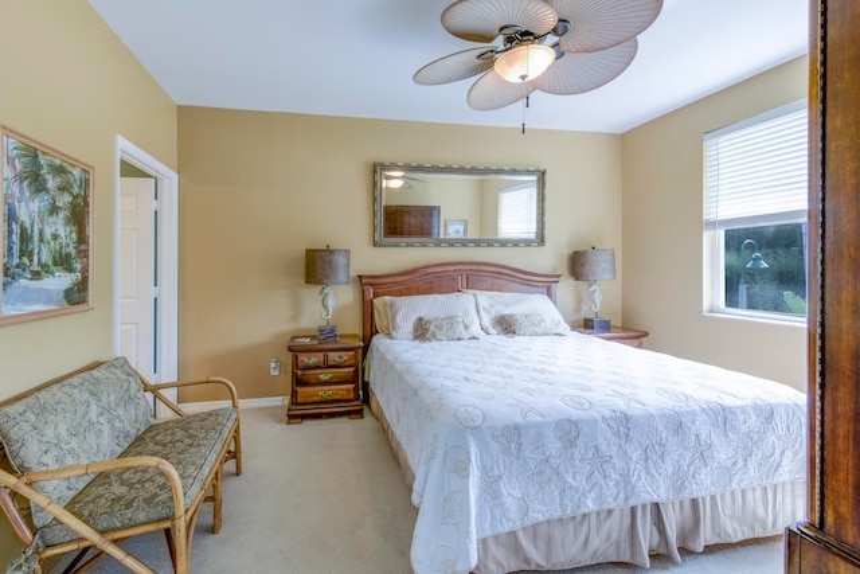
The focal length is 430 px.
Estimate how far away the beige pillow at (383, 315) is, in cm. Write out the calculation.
Edge pixels: (382, 296), (380, 333)
Real span ≈ 33.8 cm
Apparent span = √((382 − 380)² + (333 − 296)²) = 37 px
Distance from the camera = focal length × real span ÷ apparent span = 430 × 33.8 ÷ 37 = 392.8 cm
